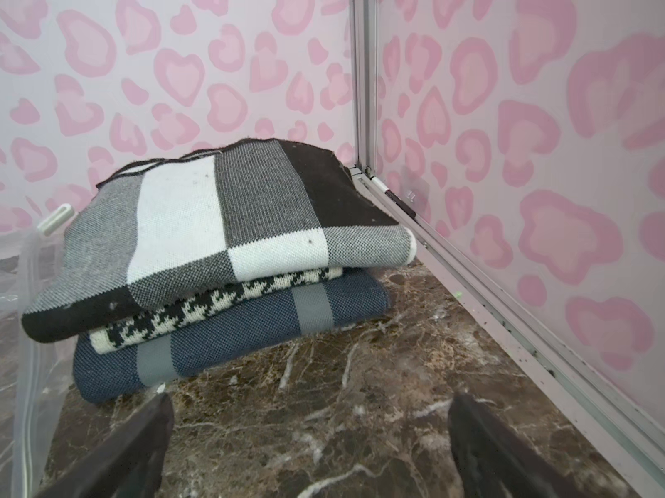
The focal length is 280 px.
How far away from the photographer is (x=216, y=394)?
239 mm

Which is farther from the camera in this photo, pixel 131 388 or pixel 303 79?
pixel 303 79

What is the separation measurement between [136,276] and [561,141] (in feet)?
1.217

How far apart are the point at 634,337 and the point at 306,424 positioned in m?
0.277

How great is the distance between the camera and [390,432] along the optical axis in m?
0.209

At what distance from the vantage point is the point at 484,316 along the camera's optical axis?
0.955ft

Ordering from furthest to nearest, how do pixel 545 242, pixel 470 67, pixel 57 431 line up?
pixel 470 67 → pixel 545 242 → pixel 57 431

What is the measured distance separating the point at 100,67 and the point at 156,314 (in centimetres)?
39.3

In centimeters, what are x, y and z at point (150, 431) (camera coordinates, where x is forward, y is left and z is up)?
(7.8, 5.4, -5.1)

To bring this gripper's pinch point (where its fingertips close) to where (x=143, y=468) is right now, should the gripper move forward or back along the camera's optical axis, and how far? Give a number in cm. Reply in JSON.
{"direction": "back", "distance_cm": 1.8}

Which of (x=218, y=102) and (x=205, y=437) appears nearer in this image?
(x=205, y=437)

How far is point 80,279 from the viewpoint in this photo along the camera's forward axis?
20.0cm

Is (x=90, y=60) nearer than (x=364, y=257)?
No

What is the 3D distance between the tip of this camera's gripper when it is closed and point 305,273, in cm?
15.9

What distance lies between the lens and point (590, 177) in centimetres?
25.4

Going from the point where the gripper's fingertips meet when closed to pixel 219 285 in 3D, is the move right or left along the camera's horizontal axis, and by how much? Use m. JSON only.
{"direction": "left", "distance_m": 0.084}

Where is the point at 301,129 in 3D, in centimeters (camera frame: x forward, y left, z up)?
(53.7, 6.3, 21.5)

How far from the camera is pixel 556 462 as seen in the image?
0.631ft

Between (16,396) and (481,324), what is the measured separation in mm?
457

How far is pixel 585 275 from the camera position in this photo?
277 millimetres

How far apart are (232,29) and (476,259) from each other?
48.1 cm

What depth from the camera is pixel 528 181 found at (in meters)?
0.304

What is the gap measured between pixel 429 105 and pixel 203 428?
444 millimetres

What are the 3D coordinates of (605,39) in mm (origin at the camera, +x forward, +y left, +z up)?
(222, -197, 143)

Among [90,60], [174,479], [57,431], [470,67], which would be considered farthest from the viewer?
[90,60]

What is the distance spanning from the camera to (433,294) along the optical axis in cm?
30.3

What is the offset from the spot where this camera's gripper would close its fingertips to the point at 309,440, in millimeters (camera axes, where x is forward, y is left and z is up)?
(113, 10, -83)
